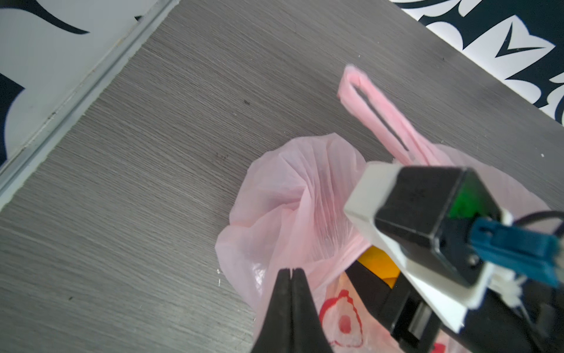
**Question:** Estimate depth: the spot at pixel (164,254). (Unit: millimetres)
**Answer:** The camera is 216mm from the spot at pixel (164,254).

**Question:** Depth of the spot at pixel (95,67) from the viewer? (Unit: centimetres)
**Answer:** It's about 28.3cm away.

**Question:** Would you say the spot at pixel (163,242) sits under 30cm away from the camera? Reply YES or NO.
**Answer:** YES

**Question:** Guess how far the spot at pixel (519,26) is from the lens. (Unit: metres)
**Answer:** The spot at pixel (519,26) sits about 0.375m away.

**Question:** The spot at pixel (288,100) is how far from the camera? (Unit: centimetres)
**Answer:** I'd estimate 29.2cm.

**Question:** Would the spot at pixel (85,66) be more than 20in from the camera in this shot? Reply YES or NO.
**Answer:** NO

